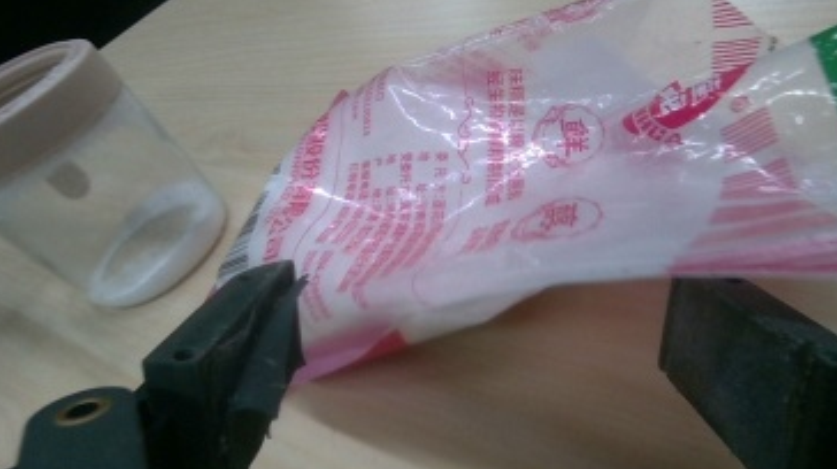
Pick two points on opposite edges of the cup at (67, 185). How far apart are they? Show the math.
Real size ~ 7.5 cm
Opposite edges: (6, 238), (151, 115)
Size in pixels = sqrt((151 - 6)**2 + (238 - 115)**2) = 190 px
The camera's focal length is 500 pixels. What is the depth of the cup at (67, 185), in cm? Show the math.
Distance = focal length * real size / size in pixels = 500 * 7.5 / 190 = 19.7 cm
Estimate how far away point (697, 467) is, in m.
0.122
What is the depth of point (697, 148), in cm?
11.5
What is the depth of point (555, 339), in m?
0.156
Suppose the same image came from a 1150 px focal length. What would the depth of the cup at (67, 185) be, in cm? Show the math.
Distance = focal length * real size / size in pixels = 1150 * 7.5 / 190 = 45.4 cm
